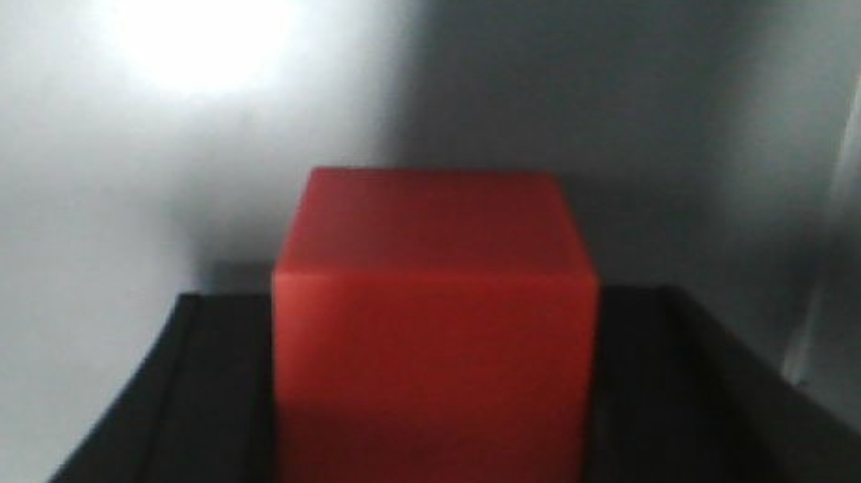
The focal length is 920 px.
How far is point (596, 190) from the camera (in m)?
0.135
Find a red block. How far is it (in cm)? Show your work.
Position in the image: (437, 290)
Edge pixels: (275, 356), (589, 360)
Apparent size = √((589 - 275)² + (360 - 356)²) = 314 px
True size ≈ 3.4 cm
Distance = focal length · true size / apparent size = 920 · 3.4 / 314 = 10.0 cm
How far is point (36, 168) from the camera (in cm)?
13.3
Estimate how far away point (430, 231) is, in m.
0.110
